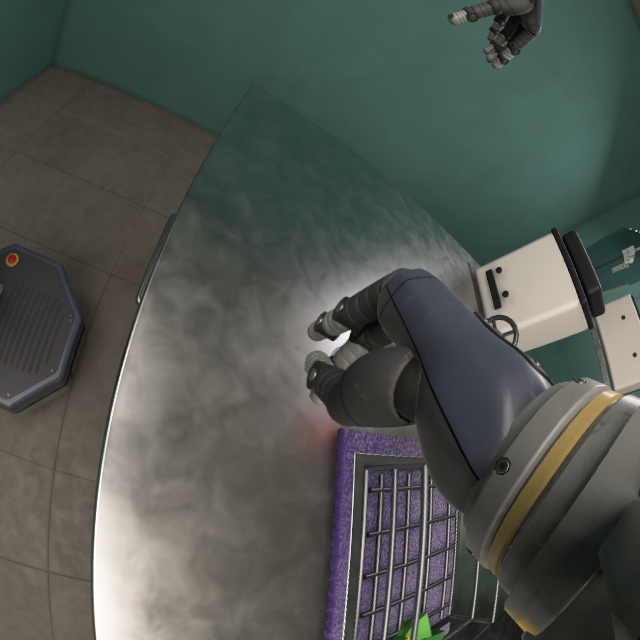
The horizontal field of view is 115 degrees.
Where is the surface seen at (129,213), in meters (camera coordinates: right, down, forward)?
(-0.884, -0.494, 1.235)

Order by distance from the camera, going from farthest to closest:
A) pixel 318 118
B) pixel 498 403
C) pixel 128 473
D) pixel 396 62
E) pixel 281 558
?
pixel 318 118 → pixel 396 62 → pixel 281 558 → pixel 128 473 → pixel 498 403

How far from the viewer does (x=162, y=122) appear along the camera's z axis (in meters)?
1.503

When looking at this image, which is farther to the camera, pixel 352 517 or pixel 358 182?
pixel 358 182

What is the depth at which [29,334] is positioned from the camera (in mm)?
655

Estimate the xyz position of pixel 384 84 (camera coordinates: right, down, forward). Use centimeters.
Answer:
(35.9, -131.0, 140.5)

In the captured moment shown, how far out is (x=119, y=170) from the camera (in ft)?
4.094

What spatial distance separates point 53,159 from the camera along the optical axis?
1.008 meters

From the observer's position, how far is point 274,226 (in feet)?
1.704

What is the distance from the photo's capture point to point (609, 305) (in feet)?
3.350

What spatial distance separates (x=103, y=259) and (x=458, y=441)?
1426mm

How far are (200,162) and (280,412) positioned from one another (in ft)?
5.605

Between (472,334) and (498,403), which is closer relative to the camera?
(498,403)

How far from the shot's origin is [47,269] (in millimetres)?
739

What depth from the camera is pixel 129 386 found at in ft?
0.971

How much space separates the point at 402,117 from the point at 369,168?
3.646ft

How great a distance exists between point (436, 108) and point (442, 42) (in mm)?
428

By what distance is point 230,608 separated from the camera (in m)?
0.257

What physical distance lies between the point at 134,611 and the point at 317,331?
14.16 inches

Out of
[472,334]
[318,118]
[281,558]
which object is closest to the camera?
[472,334]

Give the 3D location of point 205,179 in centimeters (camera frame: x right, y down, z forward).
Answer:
(-18.5, -22.7, 45.5)

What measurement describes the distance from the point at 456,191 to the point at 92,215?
2.257 meters

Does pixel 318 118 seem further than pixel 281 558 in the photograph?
Yes
